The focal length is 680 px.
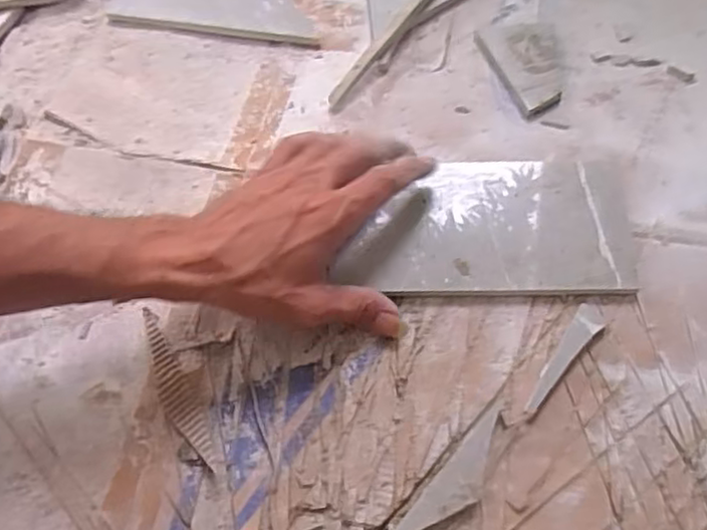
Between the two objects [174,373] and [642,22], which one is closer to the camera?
[174,373]

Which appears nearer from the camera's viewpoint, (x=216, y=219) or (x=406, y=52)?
(x=216, y=219)

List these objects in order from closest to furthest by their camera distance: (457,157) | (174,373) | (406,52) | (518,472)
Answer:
(518,472) → (174,373) → (457,157) → (406,52)

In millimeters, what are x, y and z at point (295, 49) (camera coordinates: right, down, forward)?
(-49, -182, 578)

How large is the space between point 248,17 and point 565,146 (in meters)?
0.30

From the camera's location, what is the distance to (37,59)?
0.60 meters

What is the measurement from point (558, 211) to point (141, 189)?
0.30 m

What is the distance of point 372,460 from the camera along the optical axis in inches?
15.99

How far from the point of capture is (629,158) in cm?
49.6

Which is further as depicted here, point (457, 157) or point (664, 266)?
point (457, 157)

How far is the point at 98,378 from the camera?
0.44 metres

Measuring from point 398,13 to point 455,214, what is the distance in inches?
7.60

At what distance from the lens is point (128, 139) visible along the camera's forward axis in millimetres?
528

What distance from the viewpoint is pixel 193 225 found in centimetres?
39.9

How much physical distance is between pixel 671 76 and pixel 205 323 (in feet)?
1.31

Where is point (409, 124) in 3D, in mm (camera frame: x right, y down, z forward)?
(42, -107, 521)

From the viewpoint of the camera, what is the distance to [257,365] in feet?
1.45

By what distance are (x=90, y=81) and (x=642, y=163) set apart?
0.44 meters

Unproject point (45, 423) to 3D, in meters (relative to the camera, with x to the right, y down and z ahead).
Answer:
(-0.193, 0.099, 0.429)

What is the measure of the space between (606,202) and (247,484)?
0.987 ft

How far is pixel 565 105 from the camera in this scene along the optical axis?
52.2 cm

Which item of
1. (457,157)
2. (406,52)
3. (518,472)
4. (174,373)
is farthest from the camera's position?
(406,52)

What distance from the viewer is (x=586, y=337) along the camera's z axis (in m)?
0.42
